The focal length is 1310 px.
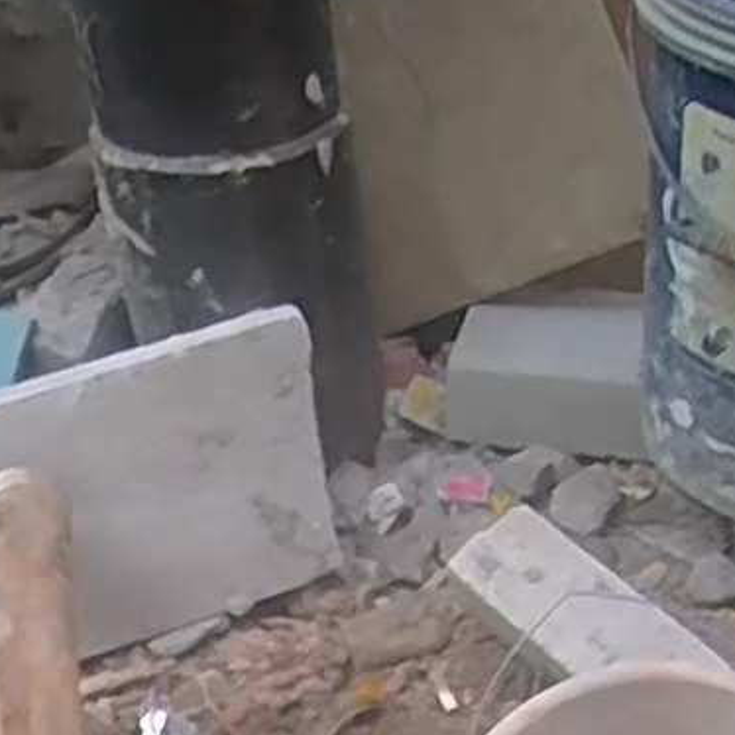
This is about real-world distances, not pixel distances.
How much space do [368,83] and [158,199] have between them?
0.297 metres

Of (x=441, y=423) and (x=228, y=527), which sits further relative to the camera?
(x=441, y=423)

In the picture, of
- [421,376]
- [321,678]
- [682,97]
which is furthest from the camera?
[421,376]

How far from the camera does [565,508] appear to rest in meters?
1.022

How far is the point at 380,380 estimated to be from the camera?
1.155 m

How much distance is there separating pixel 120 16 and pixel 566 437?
1.554 feet

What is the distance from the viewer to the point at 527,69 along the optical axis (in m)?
1.132

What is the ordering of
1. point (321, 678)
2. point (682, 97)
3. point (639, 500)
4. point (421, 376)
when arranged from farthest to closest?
point (421, 376), point (639, 500), point (321, 678), point (682, 97)

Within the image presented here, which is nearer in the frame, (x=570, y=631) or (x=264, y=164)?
(x=570, y=631)

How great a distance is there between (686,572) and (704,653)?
0.582 ft

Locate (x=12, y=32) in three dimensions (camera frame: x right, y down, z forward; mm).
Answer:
(-329, -311, 1308)

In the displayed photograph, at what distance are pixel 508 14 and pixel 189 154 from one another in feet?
1.065

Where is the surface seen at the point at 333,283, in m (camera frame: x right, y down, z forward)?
(-0.025, -0.063, 1.025)

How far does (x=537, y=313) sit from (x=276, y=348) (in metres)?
0.310

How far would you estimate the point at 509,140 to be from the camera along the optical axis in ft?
3.809

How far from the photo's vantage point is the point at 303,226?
0.997 meters

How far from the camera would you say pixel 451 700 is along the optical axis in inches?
34.67

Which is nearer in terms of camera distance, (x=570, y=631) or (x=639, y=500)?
(x=570, y=631)

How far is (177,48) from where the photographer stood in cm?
92.3

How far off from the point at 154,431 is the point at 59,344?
6.52 inches

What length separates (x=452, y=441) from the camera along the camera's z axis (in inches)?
44.17

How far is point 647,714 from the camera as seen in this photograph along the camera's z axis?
72.8 cm

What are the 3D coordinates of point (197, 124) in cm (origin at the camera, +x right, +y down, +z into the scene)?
(-11.7, -16.8, 95.4)
